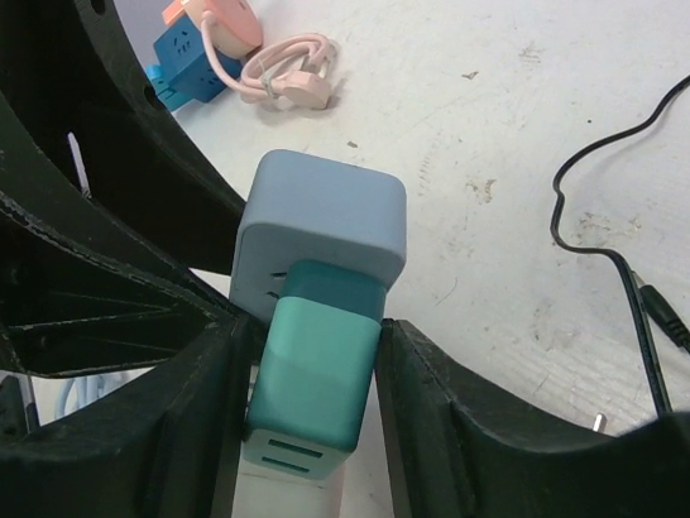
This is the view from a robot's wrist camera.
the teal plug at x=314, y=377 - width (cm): 2.5
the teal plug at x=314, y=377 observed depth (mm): 124
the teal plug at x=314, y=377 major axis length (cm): 5.1
